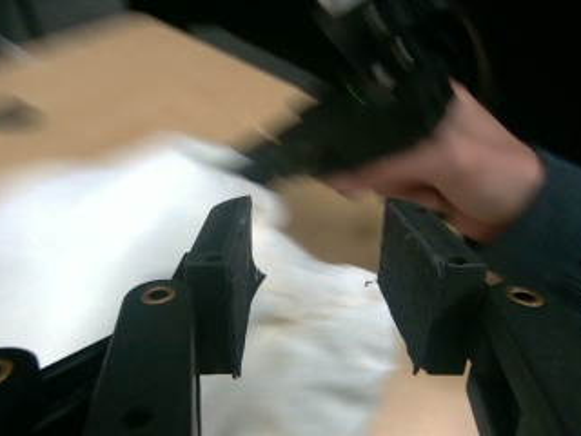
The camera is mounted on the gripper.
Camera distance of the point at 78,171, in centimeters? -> 33.4
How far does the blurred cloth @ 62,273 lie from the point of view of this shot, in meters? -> 0.269
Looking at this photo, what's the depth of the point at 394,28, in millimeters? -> 185
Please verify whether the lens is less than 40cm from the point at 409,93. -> Yes
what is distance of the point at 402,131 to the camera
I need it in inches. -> 8.1
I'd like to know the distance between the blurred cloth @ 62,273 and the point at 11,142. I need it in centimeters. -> 16.1
